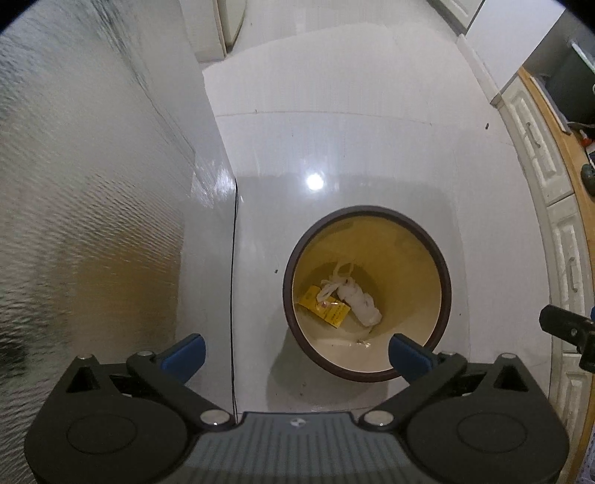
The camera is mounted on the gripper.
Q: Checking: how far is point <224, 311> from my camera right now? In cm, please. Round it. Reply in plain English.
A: The z-distance from the camera to point <224, 311> is 51 centimeters.
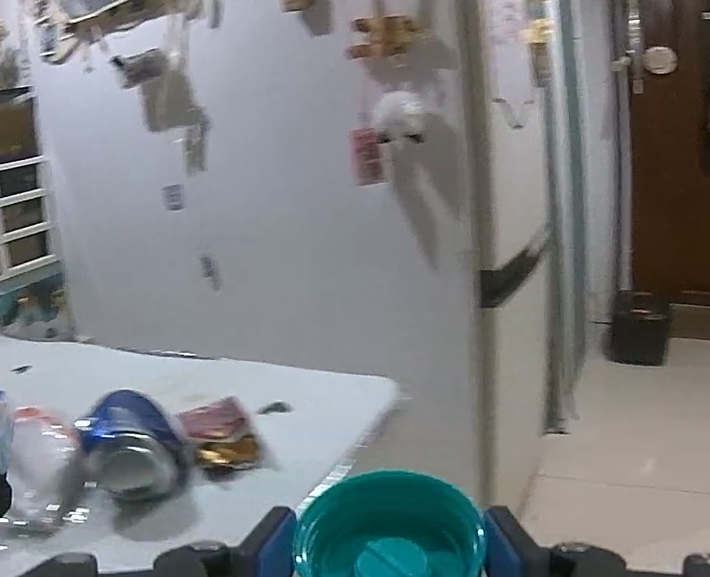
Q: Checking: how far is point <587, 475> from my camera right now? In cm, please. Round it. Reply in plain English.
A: The z-distance from the camera to point <587, 475> is 161 centimeters.
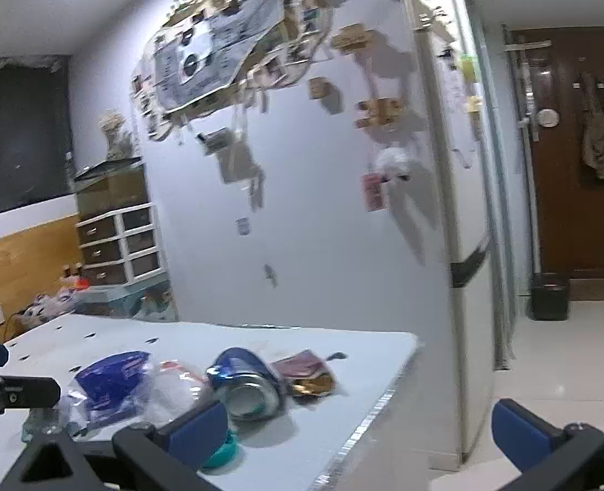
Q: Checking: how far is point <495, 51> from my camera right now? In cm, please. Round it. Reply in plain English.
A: The z-distance from the camera to point <495, 51> is 233 centimeters.
